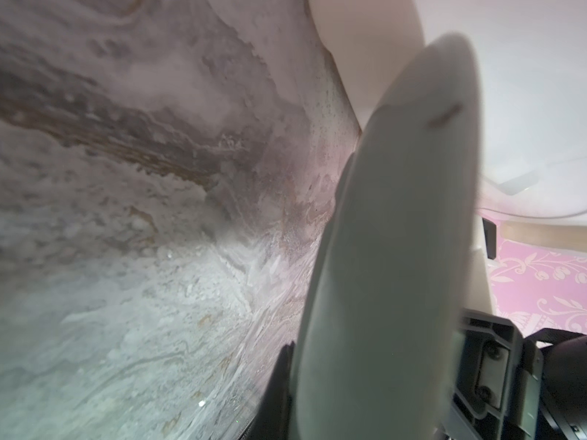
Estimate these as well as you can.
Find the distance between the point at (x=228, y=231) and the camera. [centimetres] About 12.0cm.
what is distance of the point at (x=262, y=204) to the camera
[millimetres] About 137mm.
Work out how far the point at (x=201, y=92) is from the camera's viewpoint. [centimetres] About 7.7cm.
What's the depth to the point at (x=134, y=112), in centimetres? About 6.5cm.
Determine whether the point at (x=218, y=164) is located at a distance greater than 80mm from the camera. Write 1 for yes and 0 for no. 1
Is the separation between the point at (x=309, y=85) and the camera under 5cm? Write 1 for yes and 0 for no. 0
